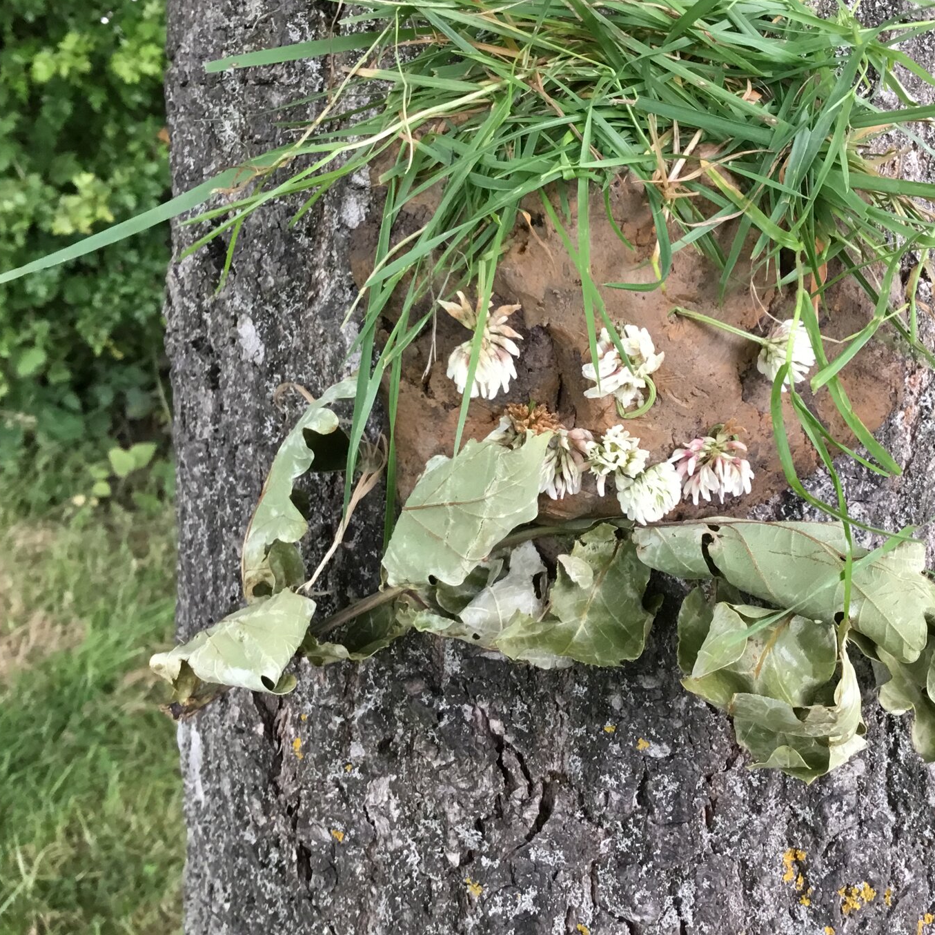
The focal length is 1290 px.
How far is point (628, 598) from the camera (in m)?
0.35
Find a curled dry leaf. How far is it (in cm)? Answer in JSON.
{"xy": [278, 503], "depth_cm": 35.6}
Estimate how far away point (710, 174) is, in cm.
31.9
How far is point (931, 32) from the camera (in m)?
0.39
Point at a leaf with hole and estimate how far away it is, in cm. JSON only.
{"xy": [244, 646], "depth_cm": 33.9}
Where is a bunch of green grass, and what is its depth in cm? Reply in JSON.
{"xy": [644, 110], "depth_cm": 32.2}
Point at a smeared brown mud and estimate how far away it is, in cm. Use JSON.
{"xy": [686, 348], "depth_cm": 33.2}
